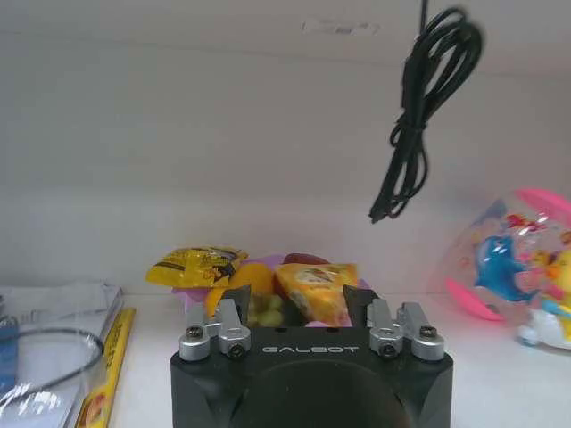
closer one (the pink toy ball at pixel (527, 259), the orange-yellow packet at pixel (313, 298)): orange-yellow packet
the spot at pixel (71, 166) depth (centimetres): 44
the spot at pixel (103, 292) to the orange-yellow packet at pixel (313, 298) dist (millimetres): 276
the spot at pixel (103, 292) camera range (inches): 17
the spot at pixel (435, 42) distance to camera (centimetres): 19
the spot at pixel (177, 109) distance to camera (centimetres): 44
